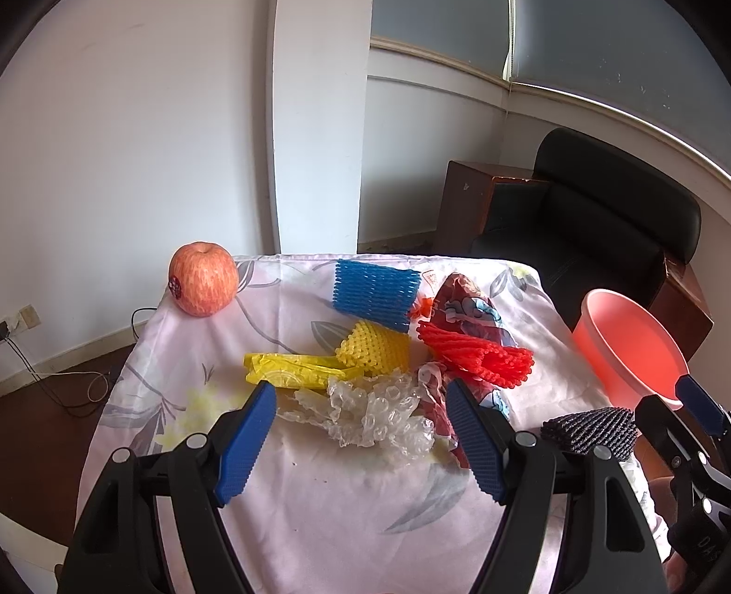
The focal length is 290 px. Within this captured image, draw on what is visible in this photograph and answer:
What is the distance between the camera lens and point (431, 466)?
0.18 metres

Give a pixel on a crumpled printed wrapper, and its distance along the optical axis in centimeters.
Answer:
(467,310), 22.6 centimeters

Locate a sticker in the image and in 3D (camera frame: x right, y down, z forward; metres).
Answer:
(175,286), at (-0.196, -0.012, 0.251)

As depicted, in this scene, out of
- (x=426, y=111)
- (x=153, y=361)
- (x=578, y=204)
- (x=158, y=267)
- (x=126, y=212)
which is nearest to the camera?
(x=153, y=361)

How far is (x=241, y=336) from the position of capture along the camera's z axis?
26.7 centimetres

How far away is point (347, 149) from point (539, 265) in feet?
2.10

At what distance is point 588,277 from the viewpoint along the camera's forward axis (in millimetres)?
672

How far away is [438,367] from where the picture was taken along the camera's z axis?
0.19 meters

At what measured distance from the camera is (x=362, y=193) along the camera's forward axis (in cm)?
114.6

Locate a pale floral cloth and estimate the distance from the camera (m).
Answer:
(318, 506), 0.150 m

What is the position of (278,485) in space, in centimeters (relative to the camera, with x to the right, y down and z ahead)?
(-5.9, 12.7, 15.9)

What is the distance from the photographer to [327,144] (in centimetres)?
72.5

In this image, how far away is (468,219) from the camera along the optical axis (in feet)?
2.72

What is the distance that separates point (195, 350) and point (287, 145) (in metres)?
0.63

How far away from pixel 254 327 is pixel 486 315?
21.9 cm

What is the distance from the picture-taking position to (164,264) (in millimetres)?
765

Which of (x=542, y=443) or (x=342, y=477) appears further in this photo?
(x=342, y=477)

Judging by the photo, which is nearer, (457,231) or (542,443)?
(542,443)

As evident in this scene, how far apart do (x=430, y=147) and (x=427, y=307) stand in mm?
1135

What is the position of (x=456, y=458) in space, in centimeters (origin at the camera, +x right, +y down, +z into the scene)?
(6.9, 12.0, 18.4)
